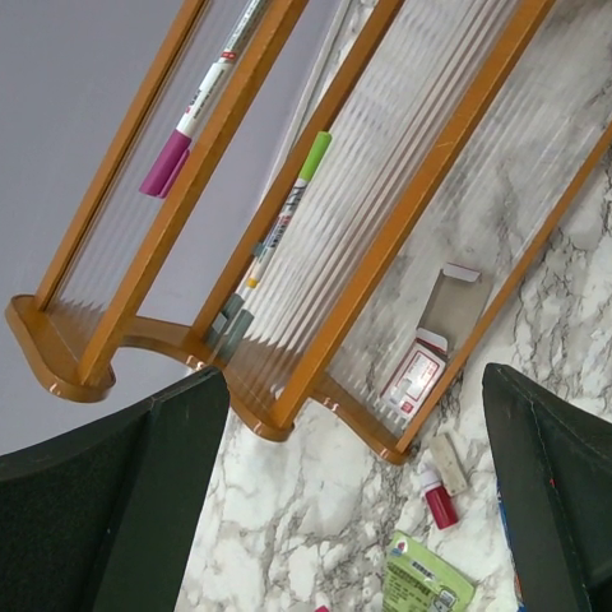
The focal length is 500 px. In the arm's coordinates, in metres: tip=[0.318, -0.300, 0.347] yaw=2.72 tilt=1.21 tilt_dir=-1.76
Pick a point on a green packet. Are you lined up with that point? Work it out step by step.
Green packet: pixel (420, 583)
Spot straight below the gripper: (570, 422)
Gap right in the image: about -0.146 m
Gap up in the image: about -0.138 m
Image right, in the arm's axes = (cos(yaw), sin(yaw)) = (cos(2.72), sin(2.72)) = (-0.912, 0.409)
Image up, in the arm's axes = (-sin(yaw), cos(yaw)) = (-0.409, -0.912)
Move = gap right * image right + gap up * image up = -0.146 * (-0.912, 0.409) + (-0.138) * (-0.409, -0.912) = (0.190, 0.066) m
Goal = tip + move = (0.318, -0.300) + (0.190, 0.066) = (0.508, -0.234) m
Distance to move = sqrt(0.190^2 + 0.066^2) = 0.201 m
Lined up (within 0.02 m)? 0.201 >= 0.02, so no
